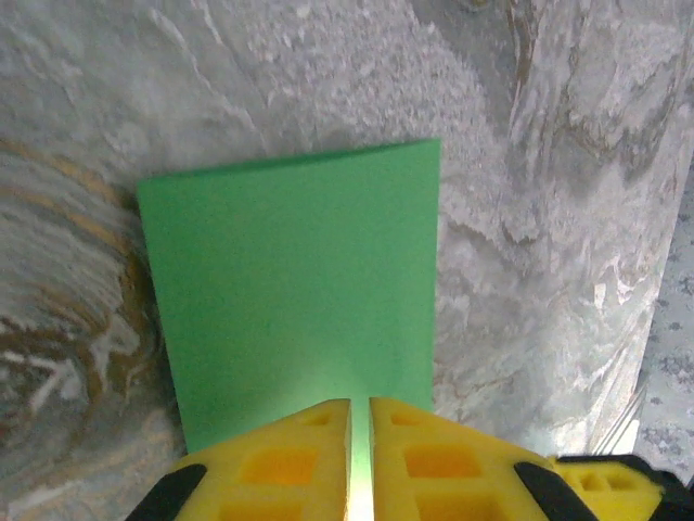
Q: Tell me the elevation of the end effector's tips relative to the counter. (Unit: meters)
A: The drop is 0.031 metres.
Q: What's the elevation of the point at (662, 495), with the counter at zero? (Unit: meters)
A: It's 0.076 metres up.
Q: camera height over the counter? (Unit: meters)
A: It's 0.086 metres up.
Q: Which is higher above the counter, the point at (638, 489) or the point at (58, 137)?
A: The point at (638, 489) is higher.
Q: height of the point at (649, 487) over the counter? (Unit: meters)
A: Its height is 0.071 metres.
